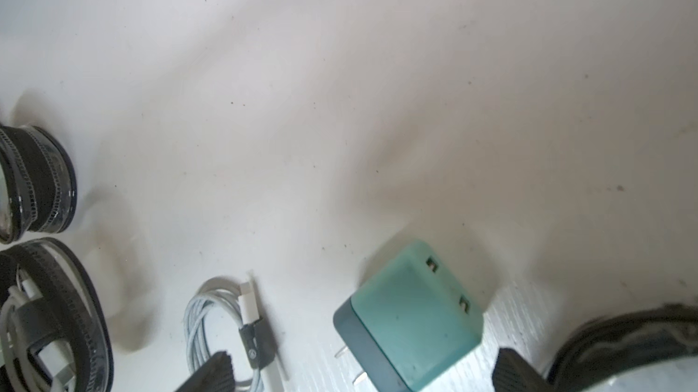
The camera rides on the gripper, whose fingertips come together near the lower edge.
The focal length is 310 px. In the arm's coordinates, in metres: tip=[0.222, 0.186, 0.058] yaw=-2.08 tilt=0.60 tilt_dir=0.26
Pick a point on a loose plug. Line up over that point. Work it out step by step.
Loose plug: at (408, 320)
Where the gripper would land: (392, 326)
Offset right in the picture ≈ 0.006 m
Offset up in the picture ≈ 0.003 m
Picture right, in the arm's axes = (cos(yaw), sin(yaw)) = (cos(-2.08), sin(-2.08)) = (-0.487, -0.873)
Picture up, in the arm's axes = (-sin(yaw), cos(yaw)) = (0.873, -0.487)
Move = offset right · picture right + offset up · picture up = 0.006 · (-0.487, -0.873) + 0.003 · (0.873, -0.487) = (0.000, -0.007) m
Goal = tip + move = (0.222, 0.186) + (0.000, -0.007) = (0.222, 0.179) m
Length of the move = √(0.000² + (-0.007)²) = 0.007 m
Lined up to begin with (within 0.02 m)? 0.007 < 0.02, so yes
